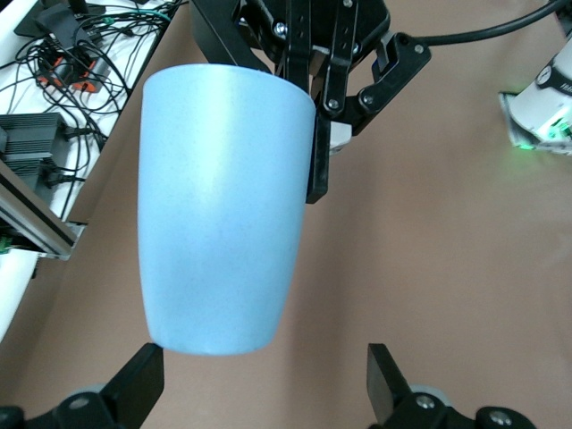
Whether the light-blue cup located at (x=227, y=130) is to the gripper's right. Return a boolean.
False
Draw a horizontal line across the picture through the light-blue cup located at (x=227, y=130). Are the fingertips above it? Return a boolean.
False
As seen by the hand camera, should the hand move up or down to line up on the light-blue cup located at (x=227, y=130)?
Up
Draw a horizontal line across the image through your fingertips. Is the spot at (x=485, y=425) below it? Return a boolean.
True
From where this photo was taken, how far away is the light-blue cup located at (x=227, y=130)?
Around 0.137 meters
